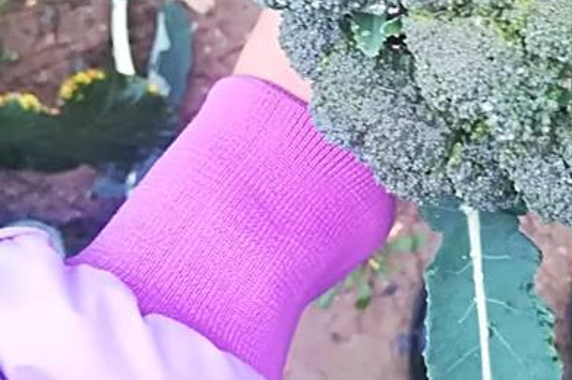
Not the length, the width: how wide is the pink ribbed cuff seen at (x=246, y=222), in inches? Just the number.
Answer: 3.4
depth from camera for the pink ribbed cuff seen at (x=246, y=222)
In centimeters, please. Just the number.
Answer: 63.7
